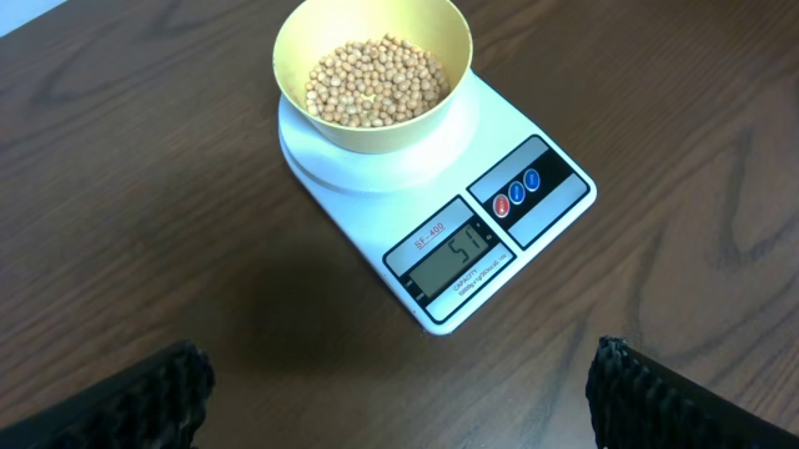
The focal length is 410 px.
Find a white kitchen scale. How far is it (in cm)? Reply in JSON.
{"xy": [451, 207], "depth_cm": 26.5}
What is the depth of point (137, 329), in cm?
26.4
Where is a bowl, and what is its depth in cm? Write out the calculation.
Pixel: (328, 23)
Edges: (275, 76), (465, 76)
Size in the image = 465 - 275 = 190 px
Real size ~ 11.3 cm
Distance = focal length * real size / size in the image = 410 * 11.3 / 190 = 24.4 cm
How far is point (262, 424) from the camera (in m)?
0.239
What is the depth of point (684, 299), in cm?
25.7
